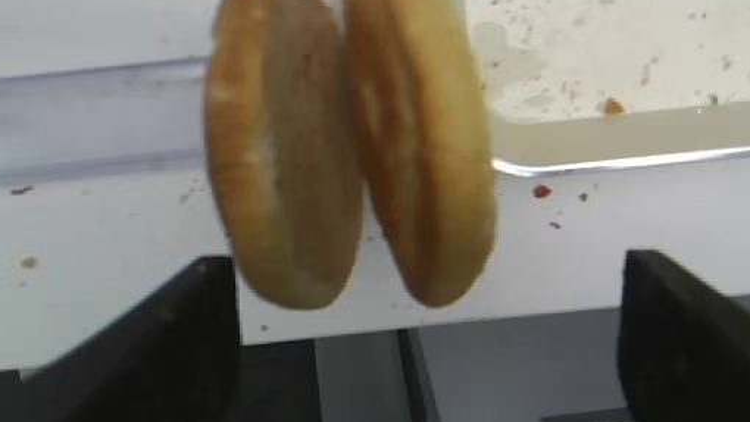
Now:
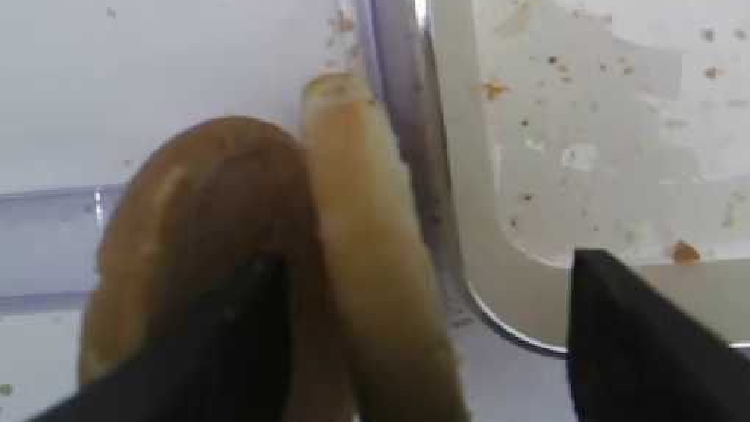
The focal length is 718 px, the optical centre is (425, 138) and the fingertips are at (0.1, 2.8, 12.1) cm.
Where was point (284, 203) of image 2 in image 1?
[317, 44]
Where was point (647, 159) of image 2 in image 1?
[586, 31]
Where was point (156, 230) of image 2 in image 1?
[261, 4]
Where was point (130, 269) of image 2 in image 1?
[245, 26]
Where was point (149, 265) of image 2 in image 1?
[259, 25]
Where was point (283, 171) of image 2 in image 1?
[315, 18]
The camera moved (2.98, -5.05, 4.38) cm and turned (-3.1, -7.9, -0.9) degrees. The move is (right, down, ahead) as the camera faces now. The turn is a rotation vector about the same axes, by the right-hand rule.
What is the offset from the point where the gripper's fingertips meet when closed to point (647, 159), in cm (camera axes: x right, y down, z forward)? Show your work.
Same point in image 1: (586, 31)
Lens distortion: small
Without the rotation = (586, 31) rotated by (3.1, 7.9, 0.9) degrees = (698, -11)
Parallax in y = -11 - 159 = -170 px
Pixels from centre = -11 - 138 = -149 px
Depth = (focal length × move down - pixels from centre × move ahead) / parallax = (718 × (-5.05) - (-149) × 4.38) / (-170) = (-3625.9 - (-652.62)) / (-170) = -2973.28 / (-170) = 17.5 cm
Right of the camera = (x - centre x) × depth / focal length = (647 - 425) × 17.5 / 718 = 5.4 cm
Down from the camera = (y - centre y) × depth / focal length = (159 - 138) × 17.5 / 718 = 0.5 cm
Offset = (right, down, depth) - fingertips = (5.4, 0.5, 17.5) - (0.1, 2.8, 12.1) = (5.3, -2.3, 5.4) cm
Between the fingers? no
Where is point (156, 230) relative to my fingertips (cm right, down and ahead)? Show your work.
Same point in image 1: (261, 4)
Lens distortion: small
Without the rotation = (261, 4) rotated by (3.1, 7.9, 0.9) degrees = (364, -35)
Parallax in y = -35 - 230 = -265 px
Pixels from centre = -35 - 138 = -173 px
Depth = (focal length × move down - pixels from centre × move ahead) / parallax = (718 × (-5.05) - (-173) × 4.38) / (-265) = (-3625.9 - (-757.74)) / (-265) = -2868.16 / (-265) = 10.8 cm
Right of the camera = (x - centre x) × depth / focal length = (156 - 425) × 10.8 / 718 = -4.0 cm
Down from the camera = (y - centre y) × depth / focal length = (230 - 138) × 10.8 / 718 = 1.4 cm
Offset = (right, down, depth) - fingertips = (-4.0, 1.4, 10.8) - (0.1, 2.8, 12.1) = (-4.1, -1.4, -1.3) cm
Between the fingers? no
